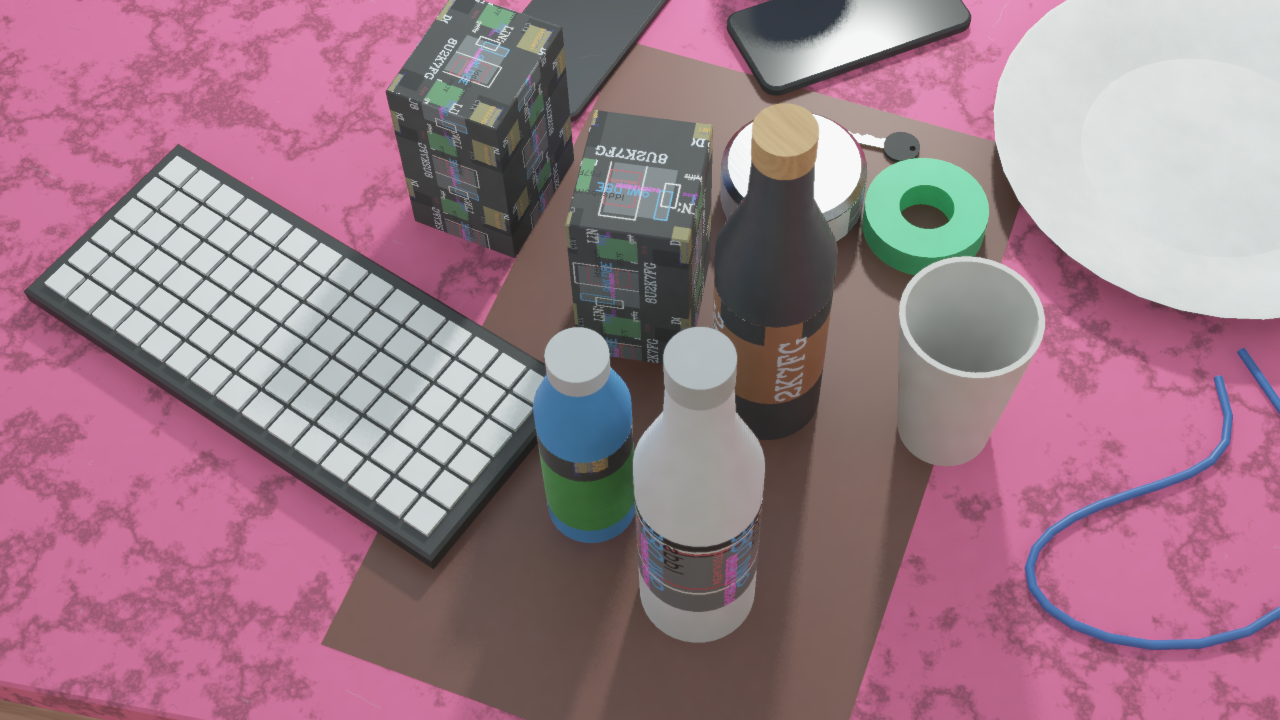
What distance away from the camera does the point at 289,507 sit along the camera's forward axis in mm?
929

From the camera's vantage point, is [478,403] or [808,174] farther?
[478,403]

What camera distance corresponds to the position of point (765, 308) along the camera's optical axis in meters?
0.831

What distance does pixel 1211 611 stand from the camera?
885 mm

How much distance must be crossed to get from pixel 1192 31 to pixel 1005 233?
0.197 meters

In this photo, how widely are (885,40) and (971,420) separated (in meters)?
0.308

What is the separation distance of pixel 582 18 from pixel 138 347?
34.8 cm

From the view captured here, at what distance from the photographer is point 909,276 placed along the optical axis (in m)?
0.997

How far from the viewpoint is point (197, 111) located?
107.4 cm

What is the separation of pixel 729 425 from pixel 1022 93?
1.353 ft

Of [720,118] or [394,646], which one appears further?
[720,118]

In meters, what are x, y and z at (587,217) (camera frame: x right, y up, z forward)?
(-0.027, 0.072, 0.872)

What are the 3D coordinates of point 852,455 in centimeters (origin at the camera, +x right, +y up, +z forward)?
(11.6, -5.2, 93.7)

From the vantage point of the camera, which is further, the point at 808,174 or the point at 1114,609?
the point at 1114,609

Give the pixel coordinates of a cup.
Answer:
[964,336]

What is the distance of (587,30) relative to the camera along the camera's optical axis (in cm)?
109.0

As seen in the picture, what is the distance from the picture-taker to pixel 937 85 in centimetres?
107.1

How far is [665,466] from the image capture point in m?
0.751
